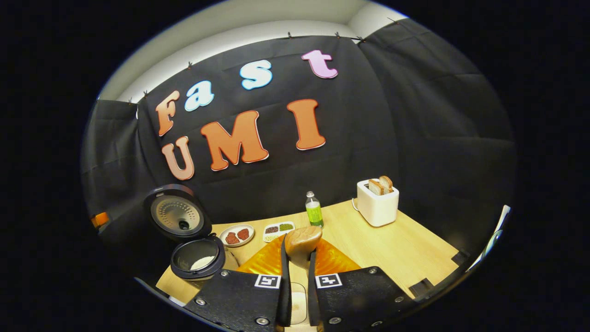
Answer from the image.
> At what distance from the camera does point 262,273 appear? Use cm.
7.1
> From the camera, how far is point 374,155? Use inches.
31.6
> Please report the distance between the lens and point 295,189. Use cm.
83.0
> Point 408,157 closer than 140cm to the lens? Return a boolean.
True
